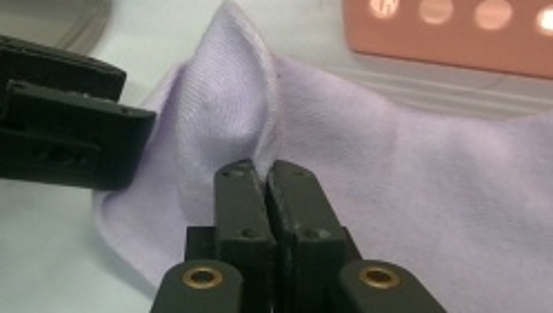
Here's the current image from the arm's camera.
### Has point (x=396, y=21) got more than 100 mm of space between it and the camera? Return a boolean.
true

### Estimate the camera's range to point (x=49, y=269).
132 mm

### Tell me if point (x=320, y=74) is nearer to the camera than 290 mm. Return a boolean.
true

